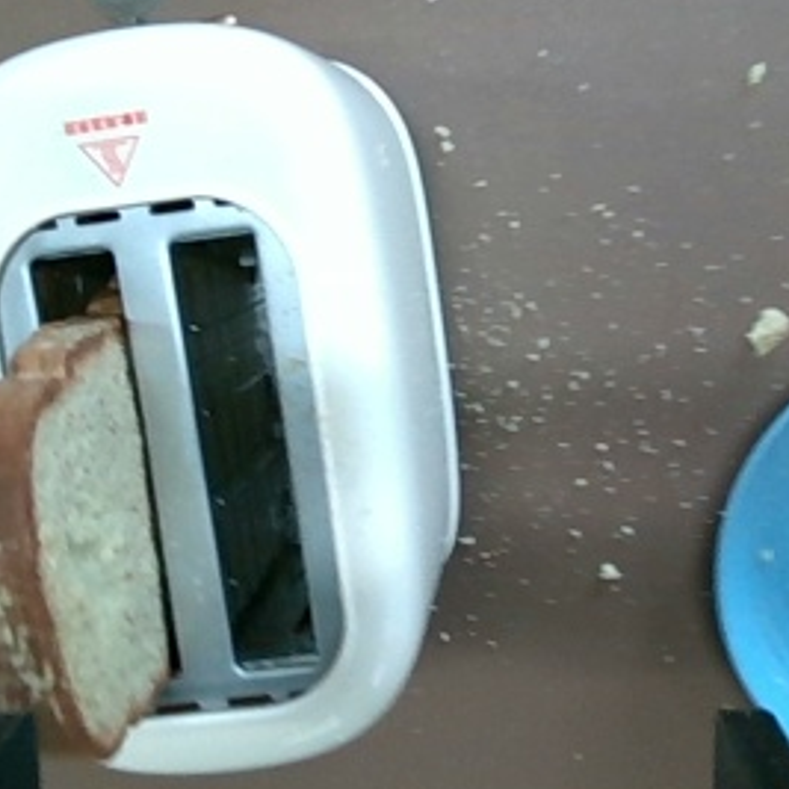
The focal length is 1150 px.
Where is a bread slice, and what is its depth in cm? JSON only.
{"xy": [60, 557], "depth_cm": 27.8}
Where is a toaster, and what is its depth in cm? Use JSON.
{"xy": [211, 169], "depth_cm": 32.0}
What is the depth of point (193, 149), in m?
0.319
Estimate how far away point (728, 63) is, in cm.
46.7
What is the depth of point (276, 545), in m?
0.350
